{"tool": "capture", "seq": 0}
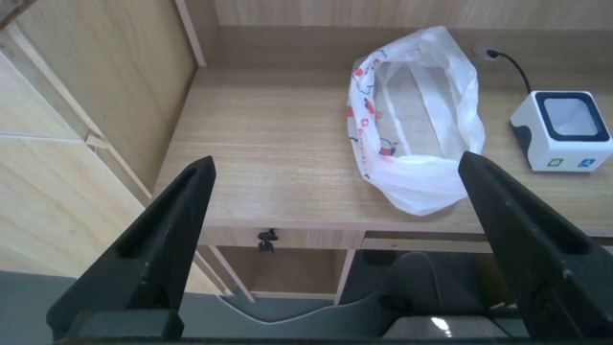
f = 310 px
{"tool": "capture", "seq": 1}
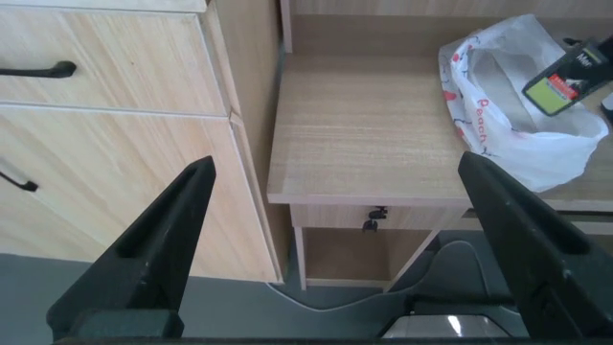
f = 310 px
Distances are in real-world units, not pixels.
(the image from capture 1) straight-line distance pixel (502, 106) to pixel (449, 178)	0.19 m.
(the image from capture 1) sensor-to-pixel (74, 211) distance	0.68 m.
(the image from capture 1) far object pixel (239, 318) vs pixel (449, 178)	Pixel (239, 318).
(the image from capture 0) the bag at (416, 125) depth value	0.53 m.
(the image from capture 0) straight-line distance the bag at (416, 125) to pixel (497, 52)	0.28 m.
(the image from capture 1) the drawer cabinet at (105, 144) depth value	0.46 m.
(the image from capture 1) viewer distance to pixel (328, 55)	0.62 m.
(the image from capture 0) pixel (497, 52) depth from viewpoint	0.63 m.
